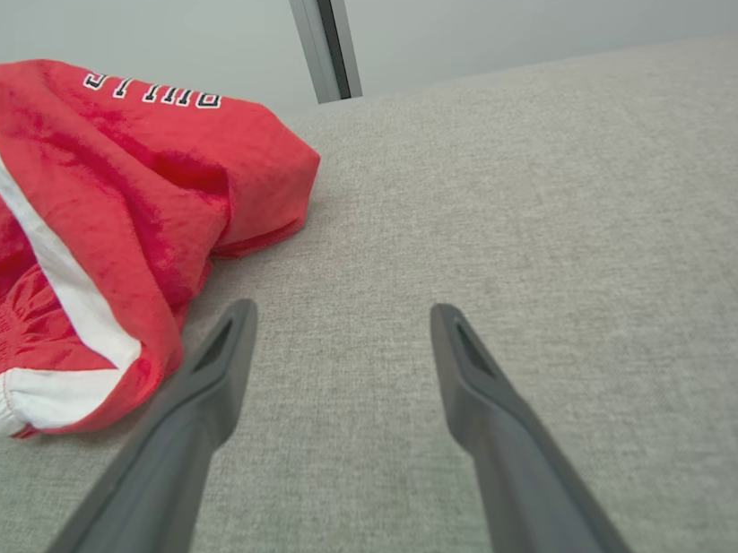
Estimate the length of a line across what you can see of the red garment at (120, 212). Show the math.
True span ≈ 14.2 cm
Endpoints: (75, 431), (147, 83)
Span in the image = √((147 − 75)² + (431 − 83)²) = 355 px
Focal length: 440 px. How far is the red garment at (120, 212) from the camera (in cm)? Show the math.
Distance from the camera = focal length × true span / span in the image = 440 × 14.2 / 355 = 17.6 cm
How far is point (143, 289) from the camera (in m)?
0.161
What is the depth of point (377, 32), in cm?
61.7
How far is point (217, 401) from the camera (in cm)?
8.1
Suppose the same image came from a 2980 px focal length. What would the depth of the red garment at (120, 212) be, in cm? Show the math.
Distance from the camera = focal length × true span / span in the image = 2980 × 14.2 / 355 = 119.2 cm
